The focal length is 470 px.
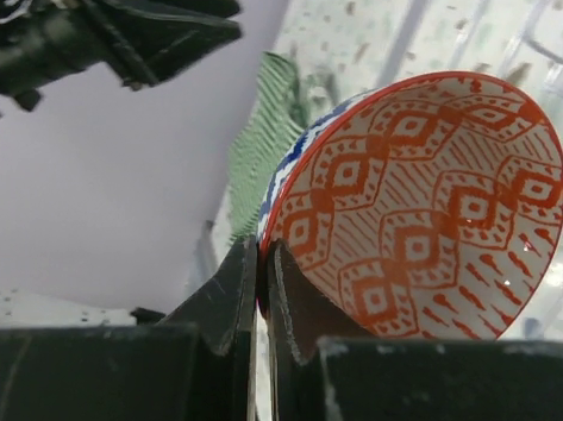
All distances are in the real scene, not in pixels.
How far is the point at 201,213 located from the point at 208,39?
1.856 feet

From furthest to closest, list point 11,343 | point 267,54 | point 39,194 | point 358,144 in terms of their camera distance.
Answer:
point 39,194, point 267,54, point 358,144, point 11,343

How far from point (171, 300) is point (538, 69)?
85.3 centimetres

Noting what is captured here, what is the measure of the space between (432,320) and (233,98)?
660 mm

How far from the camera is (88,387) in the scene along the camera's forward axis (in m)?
0.03

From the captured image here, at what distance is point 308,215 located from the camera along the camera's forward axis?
0.17 meters

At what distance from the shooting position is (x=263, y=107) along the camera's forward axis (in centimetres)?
65.8

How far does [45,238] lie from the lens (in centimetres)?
83.3

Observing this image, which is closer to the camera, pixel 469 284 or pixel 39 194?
pixel 469 284

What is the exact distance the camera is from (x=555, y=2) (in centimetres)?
28.2

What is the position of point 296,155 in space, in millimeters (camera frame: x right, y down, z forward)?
(4, -16, 138)

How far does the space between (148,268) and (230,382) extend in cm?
92.5

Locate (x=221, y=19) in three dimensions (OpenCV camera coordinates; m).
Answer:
(-0.046, -0.147, 0.351)

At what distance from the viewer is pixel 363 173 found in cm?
17.3

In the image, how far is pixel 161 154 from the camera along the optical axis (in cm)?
80.6

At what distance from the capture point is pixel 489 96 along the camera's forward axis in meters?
0.15

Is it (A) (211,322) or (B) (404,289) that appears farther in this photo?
(B) (404,289)

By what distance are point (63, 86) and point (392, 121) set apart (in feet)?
2.21

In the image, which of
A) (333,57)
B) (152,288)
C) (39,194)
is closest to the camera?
(333,57)

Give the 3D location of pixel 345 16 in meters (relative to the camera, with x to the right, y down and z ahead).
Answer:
(0.074, -0.223, 0.529)

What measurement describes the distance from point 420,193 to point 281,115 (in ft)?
1.41

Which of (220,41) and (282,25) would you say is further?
(282,25)

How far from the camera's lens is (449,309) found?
18.5cm
